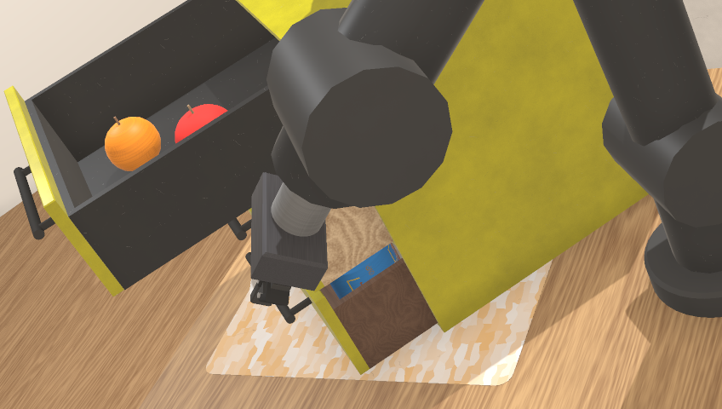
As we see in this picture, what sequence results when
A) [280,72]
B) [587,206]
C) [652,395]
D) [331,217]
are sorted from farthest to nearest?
[587,206]
[331,217]
[652,395]
[280,72]

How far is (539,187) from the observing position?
115.6 centimetres

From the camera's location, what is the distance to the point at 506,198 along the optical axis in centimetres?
114.4

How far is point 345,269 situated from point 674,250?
12.87 inches

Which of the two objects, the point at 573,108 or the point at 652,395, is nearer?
the point at 652,395

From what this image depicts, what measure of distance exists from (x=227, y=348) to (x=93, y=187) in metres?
0.266

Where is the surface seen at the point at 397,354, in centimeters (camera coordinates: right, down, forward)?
(4.0, 16.5, 119.6)

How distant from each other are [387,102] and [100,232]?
373 mm

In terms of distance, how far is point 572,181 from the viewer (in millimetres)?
1170

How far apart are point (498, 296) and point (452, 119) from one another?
230mm

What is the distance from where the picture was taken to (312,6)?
101.7cm

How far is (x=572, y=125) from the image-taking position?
113.7cm

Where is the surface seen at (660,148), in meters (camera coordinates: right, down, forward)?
(0.261, -0.049, 0.951)

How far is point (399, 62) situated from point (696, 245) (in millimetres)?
435

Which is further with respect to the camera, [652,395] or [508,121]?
[508,121]

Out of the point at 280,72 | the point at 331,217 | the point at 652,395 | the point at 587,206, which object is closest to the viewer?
the point at 280,72

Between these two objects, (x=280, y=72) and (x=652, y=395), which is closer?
(x=280, y=72)

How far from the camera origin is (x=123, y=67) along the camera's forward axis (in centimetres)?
123.8

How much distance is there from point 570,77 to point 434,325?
1.015 feet

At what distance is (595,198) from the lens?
119.3 cm

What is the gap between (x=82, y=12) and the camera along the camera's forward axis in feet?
12.403

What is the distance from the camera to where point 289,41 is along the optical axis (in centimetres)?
80.6

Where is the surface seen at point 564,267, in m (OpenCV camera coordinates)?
(0.222, 0.069, 1.189)
